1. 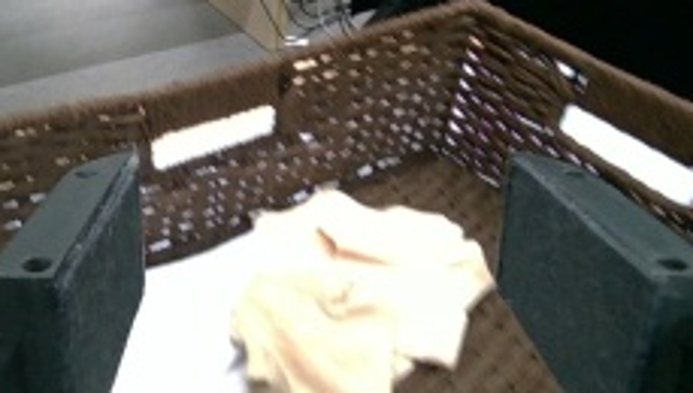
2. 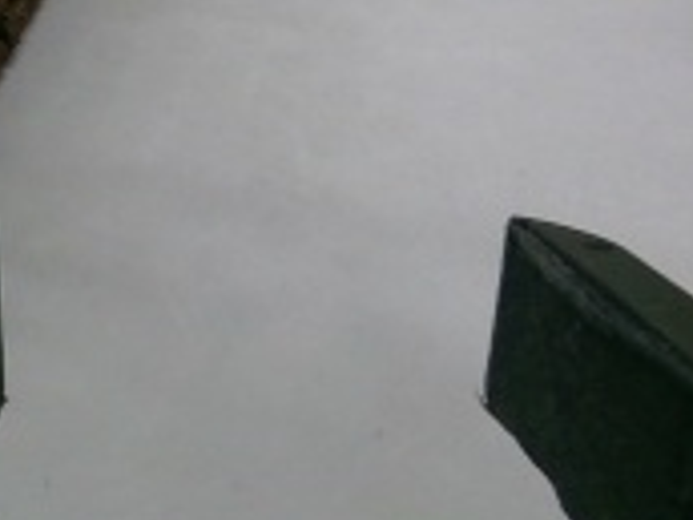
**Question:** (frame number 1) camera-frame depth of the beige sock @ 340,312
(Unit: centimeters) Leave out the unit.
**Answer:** 33.9

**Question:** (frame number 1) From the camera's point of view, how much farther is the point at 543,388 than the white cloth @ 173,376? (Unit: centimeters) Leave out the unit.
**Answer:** 5.5

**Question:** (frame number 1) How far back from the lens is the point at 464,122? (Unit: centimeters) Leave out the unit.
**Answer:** 46.8

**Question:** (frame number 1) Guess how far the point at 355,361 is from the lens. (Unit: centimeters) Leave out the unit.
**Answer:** 32.1

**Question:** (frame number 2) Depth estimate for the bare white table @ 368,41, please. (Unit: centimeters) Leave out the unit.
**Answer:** 24.4

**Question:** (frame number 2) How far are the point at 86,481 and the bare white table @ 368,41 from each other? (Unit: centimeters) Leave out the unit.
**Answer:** 14.4

